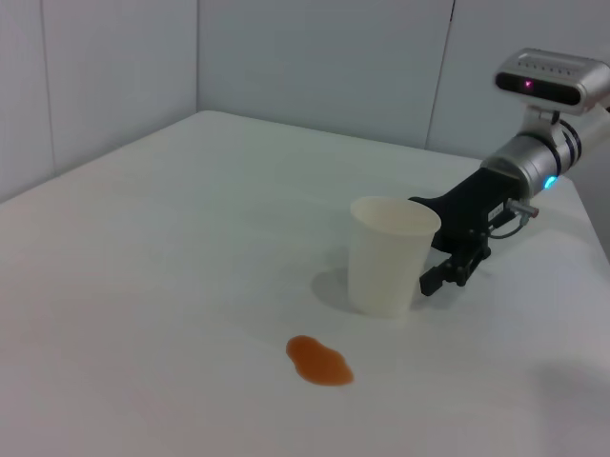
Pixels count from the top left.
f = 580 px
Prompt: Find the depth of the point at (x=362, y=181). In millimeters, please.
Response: 747 millimeters

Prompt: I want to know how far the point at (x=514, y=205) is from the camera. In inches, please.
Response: 19.8 inches

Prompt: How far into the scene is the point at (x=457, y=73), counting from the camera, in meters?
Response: 0.844 meters

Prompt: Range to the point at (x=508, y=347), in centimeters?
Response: 45.0 centimeters

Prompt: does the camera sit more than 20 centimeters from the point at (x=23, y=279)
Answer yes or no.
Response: yes

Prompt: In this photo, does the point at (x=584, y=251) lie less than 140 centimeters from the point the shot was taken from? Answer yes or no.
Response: yes

